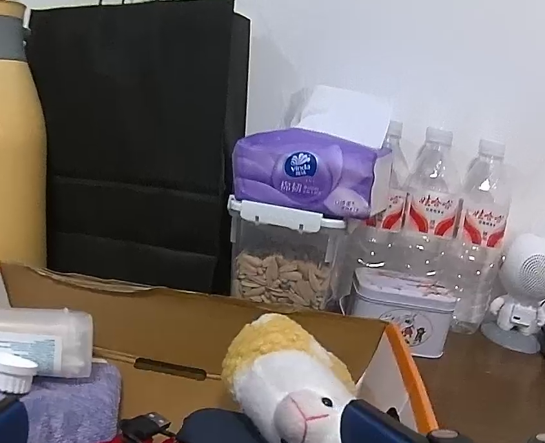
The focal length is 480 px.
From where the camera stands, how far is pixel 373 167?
41.5 centimetres

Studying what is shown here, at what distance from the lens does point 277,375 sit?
0.779 ft

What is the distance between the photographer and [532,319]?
1.721 ft

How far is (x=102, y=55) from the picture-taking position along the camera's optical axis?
47.4cm

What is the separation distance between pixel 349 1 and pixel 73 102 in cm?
34.0

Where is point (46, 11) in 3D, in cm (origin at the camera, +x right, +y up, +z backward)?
(-24.5, 25.2, -47.3)

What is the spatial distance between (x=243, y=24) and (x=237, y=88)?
0.079m

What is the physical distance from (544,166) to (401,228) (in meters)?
0.219

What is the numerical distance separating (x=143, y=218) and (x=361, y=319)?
0.846 feet

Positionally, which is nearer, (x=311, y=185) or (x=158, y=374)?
(x=158, y=374)

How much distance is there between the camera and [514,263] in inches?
20.15

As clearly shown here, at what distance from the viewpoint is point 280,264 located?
46.0 cm

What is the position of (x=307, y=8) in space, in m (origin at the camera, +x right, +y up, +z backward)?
(0.050, 0.256, -0.539)

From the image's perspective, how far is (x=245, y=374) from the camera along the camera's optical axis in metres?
0.254

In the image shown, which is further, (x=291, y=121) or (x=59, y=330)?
(x=291, y=121)

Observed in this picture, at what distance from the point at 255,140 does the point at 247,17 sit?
0.631ft

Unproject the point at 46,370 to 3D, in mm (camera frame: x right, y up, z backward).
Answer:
(-137, -90, -261)

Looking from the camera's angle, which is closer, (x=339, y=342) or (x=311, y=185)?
(x=339, y=342)

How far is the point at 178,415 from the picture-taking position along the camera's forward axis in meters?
0.307

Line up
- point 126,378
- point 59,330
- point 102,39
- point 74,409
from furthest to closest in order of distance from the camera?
point 102,39, point 126,378, point 59,330, point 74,409

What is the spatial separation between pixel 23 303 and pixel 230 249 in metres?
0.219

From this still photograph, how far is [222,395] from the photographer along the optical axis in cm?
33.9

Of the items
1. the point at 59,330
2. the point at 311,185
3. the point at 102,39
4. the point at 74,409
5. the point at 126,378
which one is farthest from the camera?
the point at 102,39
